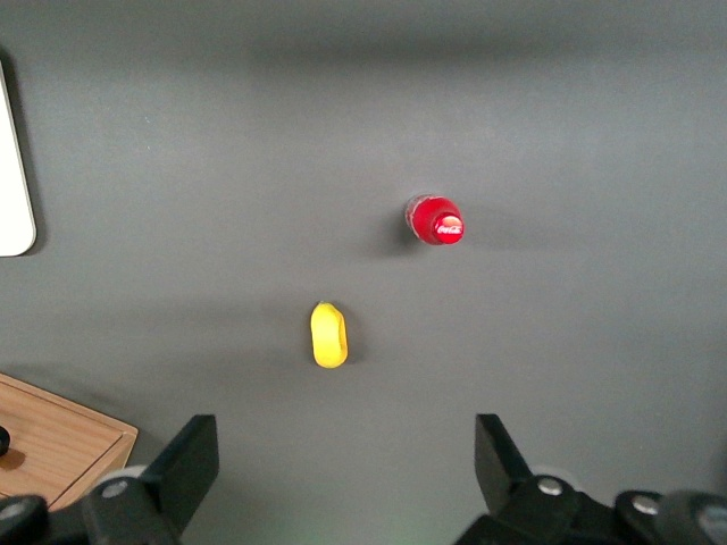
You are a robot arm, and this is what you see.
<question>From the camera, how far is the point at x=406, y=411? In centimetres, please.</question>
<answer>64.5</answer>
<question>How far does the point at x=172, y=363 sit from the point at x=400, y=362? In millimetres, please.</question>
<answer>314</answer>
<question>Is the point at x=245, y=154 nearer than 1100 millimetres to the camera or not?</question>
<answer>Yes</answer>
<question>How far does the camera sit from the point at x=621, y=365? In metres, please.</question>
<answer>0.642</answer>
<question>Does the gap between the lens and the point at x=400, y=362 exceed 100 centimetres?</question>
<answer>No</answer>
